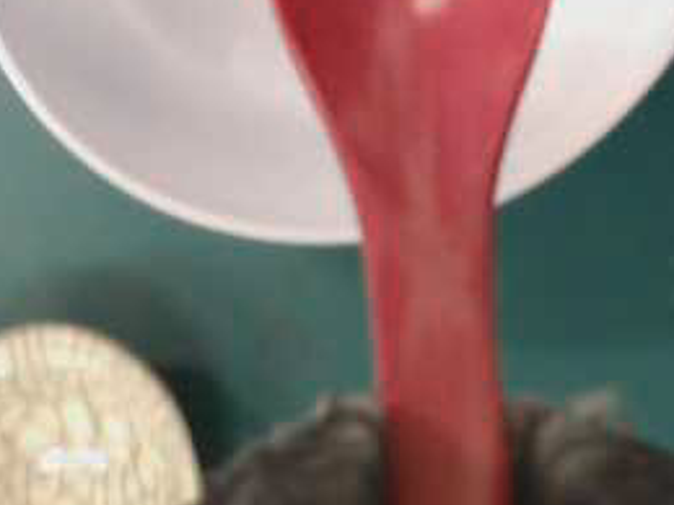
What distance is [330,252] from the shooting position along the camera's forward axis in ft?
1.246

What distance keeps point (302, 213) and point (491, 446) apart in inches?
6.87

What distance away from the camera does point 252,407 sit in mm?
375

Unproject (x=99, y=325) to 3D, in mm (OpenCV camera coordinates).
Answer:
(-54, 17, 385)

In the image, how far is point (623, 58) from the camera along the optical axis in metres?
0.325

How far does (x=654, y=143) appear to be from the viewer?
1.229 ft

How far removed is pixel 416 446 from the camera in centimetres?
15.1

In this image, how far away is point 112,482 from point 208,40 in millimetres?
100

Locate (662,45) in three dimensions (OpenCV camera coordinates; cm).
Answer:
(5.9, -3.7, 30.9)

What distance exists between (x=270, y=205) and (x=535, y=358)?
3.04 inches

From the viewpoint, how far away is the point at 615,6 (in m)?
0.344

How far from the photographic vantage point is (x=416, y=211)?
0.158 metres

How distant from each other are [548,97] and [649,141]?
1.65 inches

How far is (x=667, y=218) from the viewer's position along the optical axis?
371 mm

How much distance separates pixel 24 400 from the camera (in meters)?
0.365

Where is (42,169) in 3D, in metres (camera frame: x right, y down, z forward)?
(-0.069, -0.019, 0.395)

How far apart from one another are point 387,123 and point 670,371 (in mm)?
217

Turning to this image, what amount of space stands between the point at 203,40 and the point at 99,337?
0.072 metres
